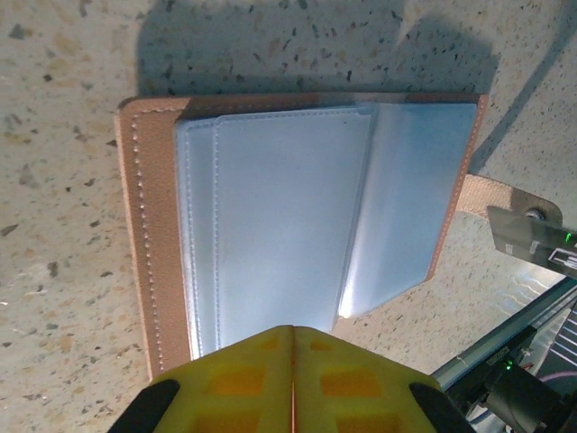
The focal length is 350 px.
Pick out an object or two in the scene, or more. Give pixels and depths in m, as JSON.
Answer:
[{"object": "holder", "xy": [288, 216], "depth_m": 0.113}]

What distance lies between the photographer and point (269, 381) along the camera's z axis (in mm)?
64

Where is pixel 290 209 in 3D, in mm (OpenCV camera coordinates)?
(1, -2, 112)

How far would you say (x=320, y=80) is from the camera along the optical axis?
0.111 m

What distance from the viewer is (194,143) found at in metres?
0.086

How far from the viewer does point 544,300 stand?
0.459 m

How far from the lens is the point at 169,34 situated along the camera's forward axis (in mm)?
82

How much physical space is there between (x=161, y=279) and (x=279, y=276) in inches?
1.57

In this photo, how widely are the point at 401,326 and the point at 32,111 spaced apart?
0.219 meters

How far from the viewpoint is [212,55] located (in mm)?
89

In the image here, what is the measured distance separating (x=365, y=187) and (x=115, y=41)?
90 millimetres

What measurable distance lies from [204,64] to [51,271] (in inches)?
2.57

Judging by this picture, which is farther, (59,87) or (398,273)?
(398,273)

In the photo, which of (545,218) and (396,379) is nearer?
(396,379)

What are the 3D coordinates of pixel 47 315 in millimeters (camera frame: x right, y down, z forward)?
(-64, 26, 92)

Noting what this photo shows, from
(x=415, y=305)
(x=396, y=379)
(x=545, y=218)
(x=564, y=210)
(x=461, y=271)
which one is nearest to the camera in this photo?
(x=396, y=379)

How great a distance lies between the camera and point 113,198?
90 millimetres

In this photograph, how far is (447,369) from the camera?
0.326 meters
